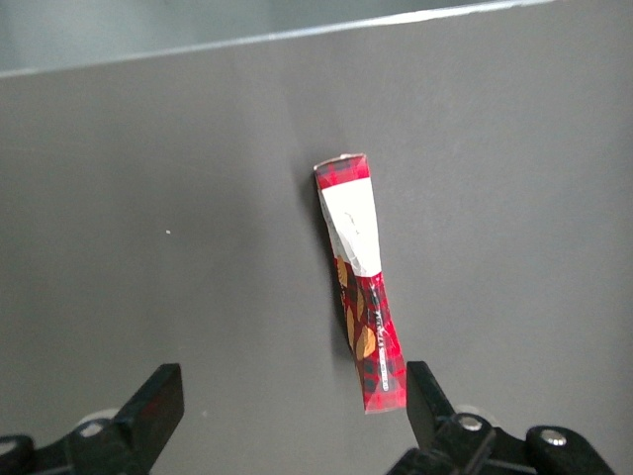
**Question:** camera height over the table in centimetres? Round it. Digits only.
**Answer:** 41

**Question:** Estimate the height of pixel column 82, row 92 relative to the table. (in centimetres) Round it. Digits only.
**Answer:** 0

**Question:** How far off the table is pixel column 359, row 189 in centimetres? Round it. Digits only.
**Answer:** 10

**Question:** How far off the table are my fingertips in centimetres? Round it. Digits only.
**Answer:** 25

